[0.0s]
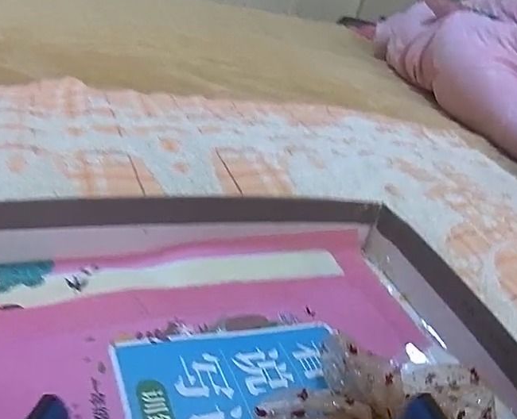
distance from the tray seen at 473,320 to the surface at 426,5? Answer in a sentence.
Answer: The distance of the tray seen at 473,320 from the surface at 426,5 is about 43.2 in.
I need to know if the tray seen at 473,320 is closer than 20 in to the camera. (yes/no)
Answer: Yes.
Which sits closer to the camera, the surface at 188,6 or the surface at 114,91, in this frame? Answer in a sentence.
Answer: Of the surface at 188,6 and the surface at 114,91, nearest the camera position is the surface at 114,91.
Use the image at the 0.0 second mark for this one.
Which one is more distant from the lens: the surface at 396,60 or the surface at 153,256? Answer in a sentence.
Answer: Of the two, the surface at 396,60 and the surface at 153,256, the farther is the surface at 396,60.
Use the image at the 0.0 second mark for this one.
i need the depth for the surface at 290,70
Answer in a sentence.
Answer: Measured from the camera, the surface at 290,70 is 33.8 in away.
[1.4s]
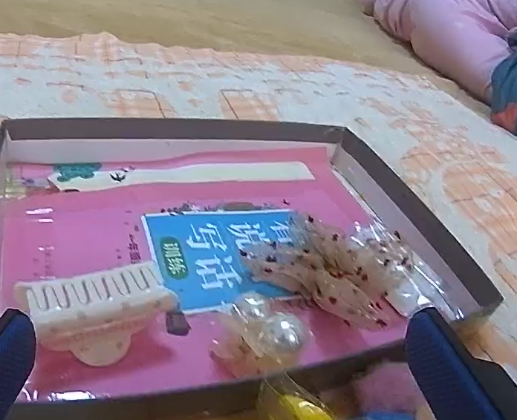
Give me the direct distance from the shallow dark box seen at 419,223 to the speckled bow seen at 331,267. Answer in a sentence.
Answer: Between the shallow dark box seen at 419,223 and the speckled bow seen at 331,267, the distance is 4.3 in.
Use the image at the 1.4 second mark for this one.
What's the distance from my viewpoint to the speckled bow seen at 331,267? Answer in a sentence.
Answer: From the lens, the speckled bow seen at 331,267 is about 11.0 in away.
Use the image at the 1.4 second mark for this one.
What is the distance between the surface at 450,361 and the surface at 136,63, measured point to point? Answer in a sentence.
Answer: Measured point to point, the surface at 450,361 and the surface at 136,63 are 19.8 in apart.
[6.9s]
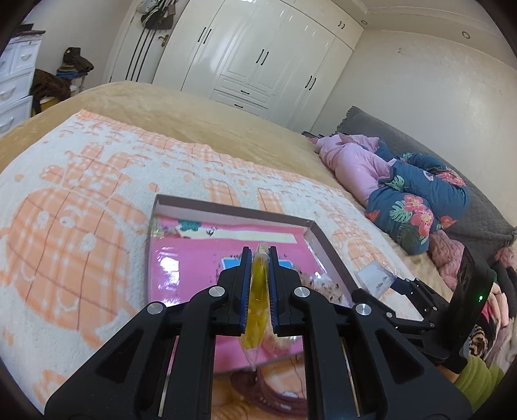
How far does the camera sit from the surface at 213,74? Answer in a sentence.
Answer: In this image, the depth of the surface at 213,74 is roughly 80.8 in.
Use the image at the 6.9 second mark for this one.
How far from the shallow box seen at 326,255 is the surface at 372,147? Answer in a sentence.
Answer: The direct distance between the surface at 372,147 and the shallow box seen at 326,255 works out to 60.0 in.
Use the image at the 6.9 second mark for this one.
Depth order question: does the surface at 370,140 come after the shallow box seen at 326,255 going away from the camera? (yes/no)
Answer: Yes.
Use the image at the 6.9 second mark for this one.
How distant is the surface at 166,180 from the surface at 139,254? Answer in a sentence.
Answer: Taking depth into account, the surface at 139,254 and the surface at 166,180 are 6.9 in apart.
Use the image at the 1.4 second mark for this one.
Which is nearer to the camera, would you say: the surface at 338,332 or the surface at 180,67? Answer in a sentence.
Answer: Of the surface at 180,67 and the surface at 338,332, the one nearer the lens is the surface at 338,332.
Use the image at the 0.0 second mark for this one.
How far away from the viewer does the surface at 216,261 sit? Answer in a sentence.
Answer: Relative to the camera, the surface at 216,261 sits at a depth of 11.6 in.
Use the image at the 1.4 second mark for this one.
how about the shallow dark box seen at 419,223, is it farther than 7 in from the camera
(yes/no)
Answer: Yes.
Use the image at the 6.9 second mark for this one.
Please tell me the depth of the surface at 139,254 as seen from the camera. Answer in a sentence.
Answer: The camera is separated from the surface at 139,254 by 8.1 in.
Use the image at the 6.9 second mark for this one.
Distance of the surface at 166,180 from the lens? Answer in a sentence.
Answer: By my estimate, the surface at 166,180 is 13.5 in from the camera.
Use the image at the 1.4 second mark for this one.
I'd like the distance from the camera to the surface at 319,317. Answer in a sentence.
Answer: From where the picture was taken, the surface at 319,317 is about 10.8 in away.
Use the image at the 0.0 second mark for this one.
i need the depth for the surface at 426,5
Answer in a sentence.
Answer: The surface at 426,5 lies at roughly 44.8 in from the camera.
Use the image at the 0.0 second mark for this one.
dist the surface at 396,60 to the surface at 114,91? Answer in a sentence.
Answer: The distance from the surface at 396,60 to the surface at 114,91 is 33.0 in.
